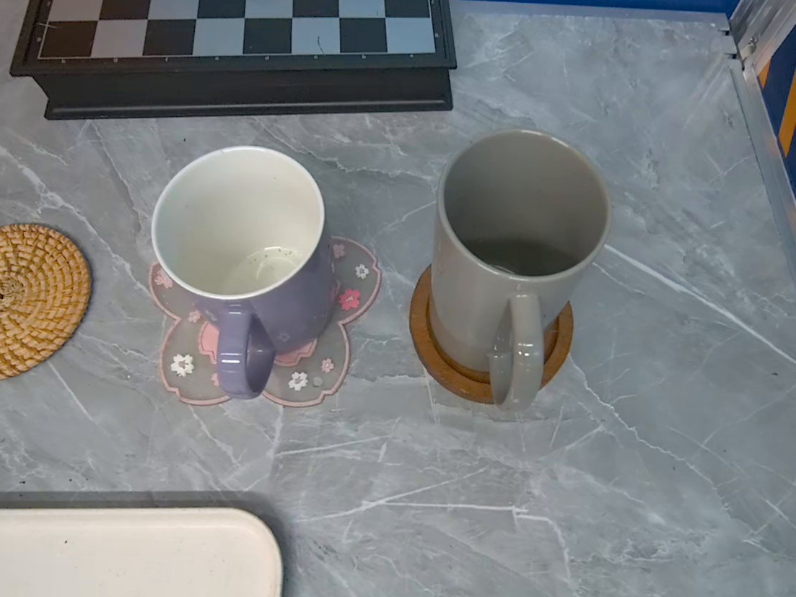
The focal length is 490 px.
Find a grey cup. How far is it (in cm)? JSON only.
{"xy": [522, 226], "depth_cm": 29.0}
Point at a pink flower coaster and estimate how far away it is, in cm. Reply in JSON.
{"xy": [311, 370], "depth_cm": 31.5}
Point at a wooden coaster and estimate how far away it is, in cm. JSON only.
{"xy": [470, 382], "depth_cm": 30.9}
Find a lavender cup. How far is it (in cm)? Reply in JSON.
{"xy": [239, 232], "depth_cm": 30.6}
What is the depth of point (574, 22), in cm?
44.1
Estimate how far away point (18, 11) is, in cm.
41.0
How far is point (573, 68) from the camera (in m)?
0.423
